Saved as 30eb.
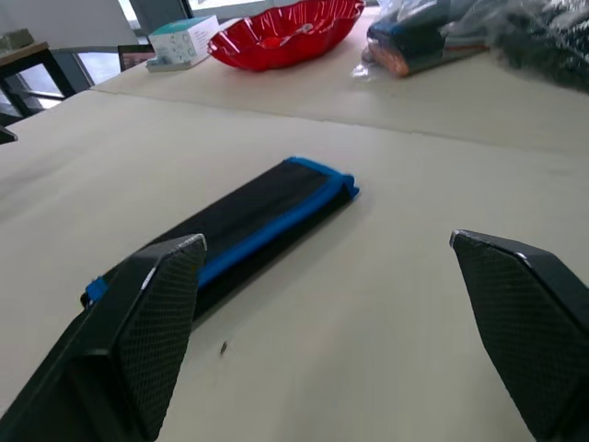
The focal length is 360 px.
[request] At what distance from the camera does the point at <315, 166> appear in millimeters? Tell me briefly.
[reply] Around 259 millimetres.
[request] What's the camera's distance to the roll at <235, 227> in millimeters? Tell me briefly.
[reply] Somewhere near 229 millimetres.
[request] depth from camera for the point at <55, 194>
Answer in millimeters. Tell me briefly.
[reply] Somewhere near 391 millimetres.
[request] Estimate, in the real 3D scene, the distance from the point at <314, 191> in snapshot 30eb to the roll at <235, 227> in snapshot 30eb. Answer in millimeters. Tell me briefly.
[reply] Just about 55 millimetres.
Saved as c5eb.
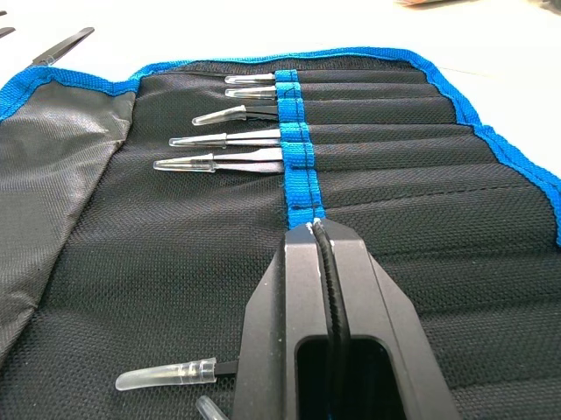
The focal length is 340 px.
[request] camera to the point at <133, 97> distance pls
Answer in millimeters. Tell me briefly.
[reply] Maybe 181 millimetres.
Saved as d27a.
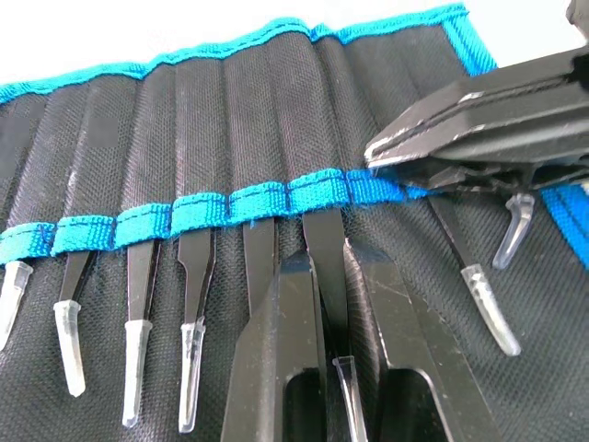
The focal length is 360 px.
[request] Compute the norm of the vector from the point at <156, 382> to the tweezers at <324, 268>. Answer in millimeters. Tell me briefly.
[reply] Just about 51 millimetres.
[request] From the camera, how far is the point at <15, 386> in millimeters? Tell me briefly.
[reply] 90 millimetres or so.
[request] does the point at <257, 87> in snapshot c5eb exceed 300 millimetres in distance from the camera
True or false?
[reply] false
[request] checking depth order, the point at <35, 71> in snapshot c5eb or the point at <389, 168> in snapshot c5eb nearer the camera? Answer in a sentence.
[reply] I'd say the point at <389, 168> in snapshot c5eb.
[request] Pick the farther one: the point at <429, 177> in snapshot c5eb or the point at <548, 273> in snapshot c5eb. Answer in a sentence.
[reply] The point at <429, 177> in snapshot c5eb is more distant.
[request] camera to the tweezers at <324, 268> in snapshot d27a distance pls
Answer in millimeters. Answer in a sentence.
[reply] The camera is 96 millimetres from the tweezers at <324, 268> in snapshot d27a.
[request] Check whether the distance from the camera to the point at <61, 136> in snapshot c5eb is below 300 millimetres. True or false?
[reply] true
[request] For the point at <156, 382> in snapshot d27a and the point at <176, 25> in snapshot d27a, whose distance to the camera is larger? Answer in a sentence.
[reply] The farther one is the point at <176, 25> in snapshot d27a.
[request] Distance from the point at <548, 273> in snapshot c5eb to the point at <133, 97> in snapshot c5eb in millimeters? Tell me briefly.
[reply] Around 193 millimetres.
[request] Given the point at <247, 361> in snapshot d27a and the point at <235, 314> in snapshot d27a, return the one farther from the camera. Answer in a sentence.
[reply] My answer is the point at <235, 314> in snapshot d27a.
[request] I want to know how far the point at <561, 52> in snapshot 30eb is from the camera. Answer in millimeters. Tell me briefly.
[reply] Looks like 291 millimetres.
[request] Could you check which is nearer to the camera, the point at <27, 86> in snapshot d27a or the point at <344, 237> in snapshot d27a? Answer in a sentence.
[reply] The point at <344, 237> in snapshot d27a is closest.
